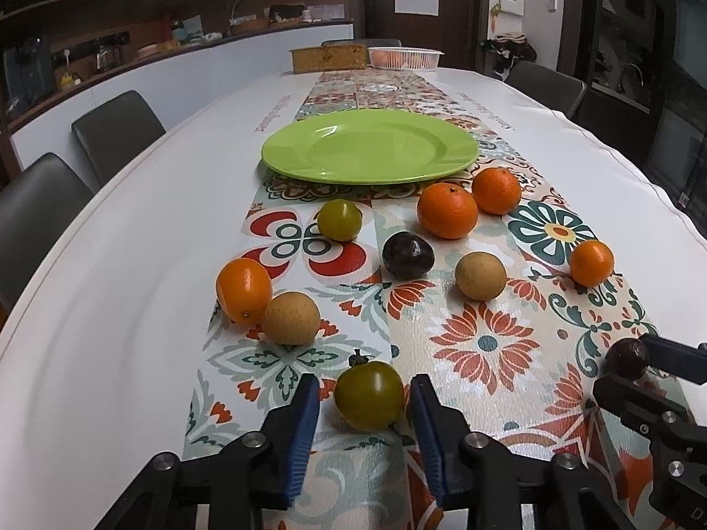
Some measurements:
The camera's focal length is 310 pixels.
If the centre marker had to be moved to sit on the orange tomato near (242, 282), should the marker go left or right? left
Moving the tan round fruit near (481, 276) away from the photo's centre by pulling: which side is the puller on, right or left? right
Suppose the orange tomato near (242, 282) stays put and the tan round fruit near (481, 276) is blown toward it. Would the tan round fruit near (481, 276) drift to the right in the photo? no
